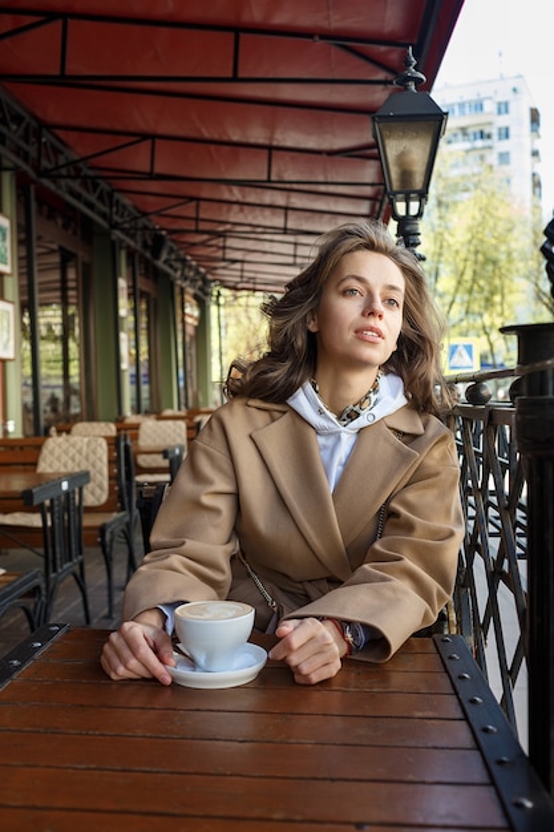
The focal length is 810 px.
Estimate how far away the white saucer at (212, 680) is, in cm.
122.2
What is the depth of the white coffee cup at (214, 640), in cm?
122.9
